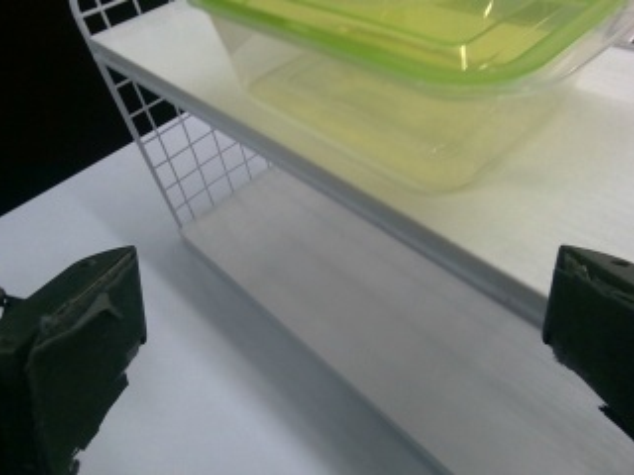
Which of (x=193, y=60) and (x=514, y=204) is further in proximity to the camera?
(x=193, y=60)

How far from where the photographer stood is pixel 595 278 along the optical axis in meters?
0.080

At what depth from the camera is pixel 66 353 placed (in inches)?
2.54

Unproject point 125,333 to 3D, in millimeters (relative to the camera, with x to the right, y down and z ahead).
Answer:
(-37, 18, 81)

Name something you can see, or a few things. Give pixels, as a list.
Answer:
- container (403, 90)

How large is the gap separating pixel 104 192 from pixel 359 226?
0.303m

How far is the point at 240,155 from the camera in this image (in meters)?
0.502

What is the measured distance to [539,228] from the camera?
13.5 centimetres

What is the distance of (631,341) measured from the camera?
0.072 metres

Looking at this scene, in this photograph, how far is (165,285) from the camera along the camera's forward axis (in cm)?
39.0

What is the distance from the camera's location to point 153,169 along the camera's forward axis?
36.5 cm

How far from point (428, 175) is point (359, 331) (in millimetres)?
196

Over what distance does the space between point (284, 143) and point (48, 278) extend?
1.150ft

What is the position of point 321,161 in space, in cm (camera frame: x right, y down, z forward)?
(0.2, -2.9, 16.7)

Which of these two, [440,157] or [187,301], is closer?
[440,157]

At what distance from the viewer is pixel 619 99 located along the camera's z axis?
173mm

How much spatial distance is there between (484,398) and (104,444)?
0.266 meters

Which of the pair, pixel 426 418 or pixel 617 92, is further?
pixel 426 418
